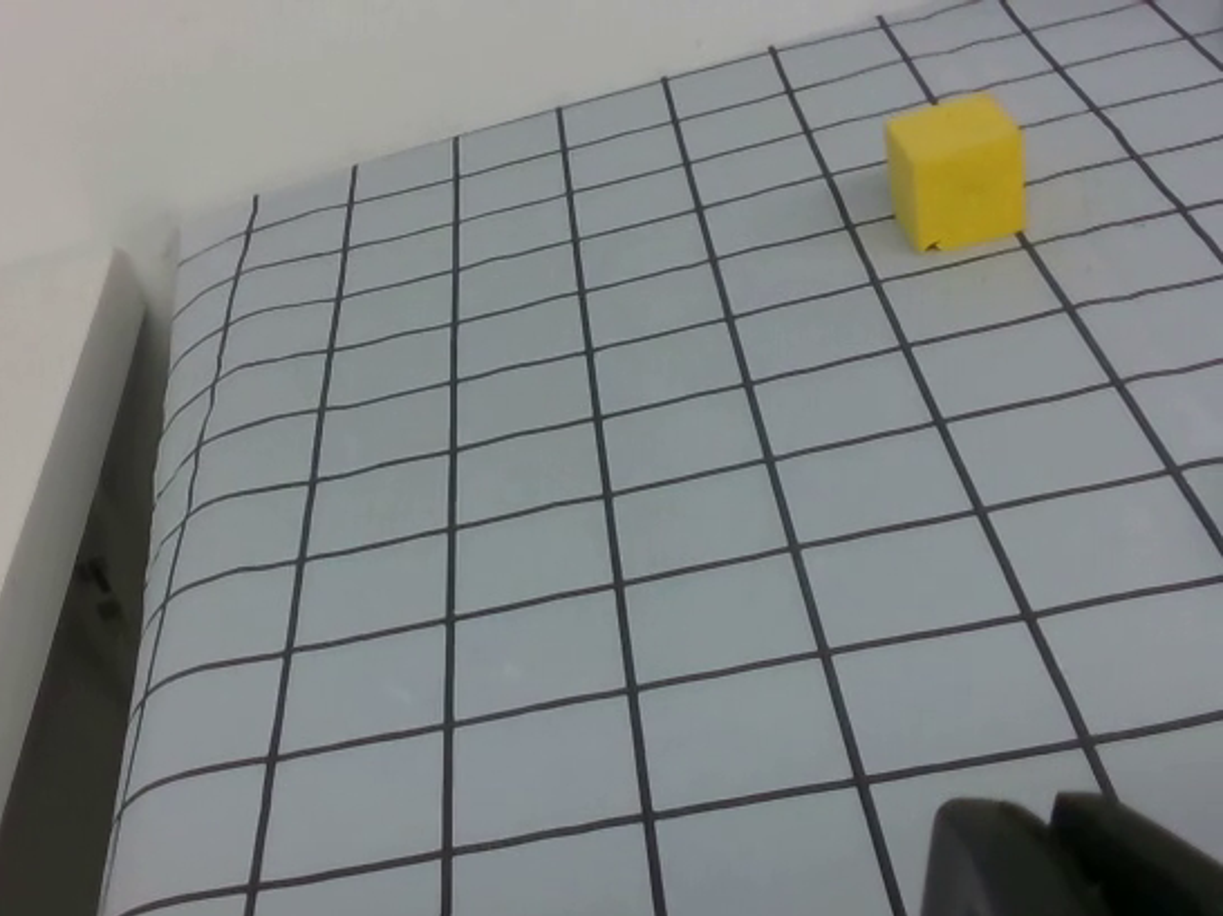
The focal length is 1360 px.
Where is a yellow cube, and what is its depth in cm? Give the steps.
Location: (957, 171)
Endpoints: (948, 98), (967, 245)
Span in the image = √((967 - 948)² + (245 - 98)²) = 148 px
Real span ≈ 5.0 cm
Distance = focal length × real span / span in the image = 1360 × 5.0 / 148 = 45.9 cm
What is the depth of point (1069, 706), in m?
0.309
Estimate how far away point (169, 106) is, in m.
0.628
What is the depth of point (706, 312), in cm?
46.9
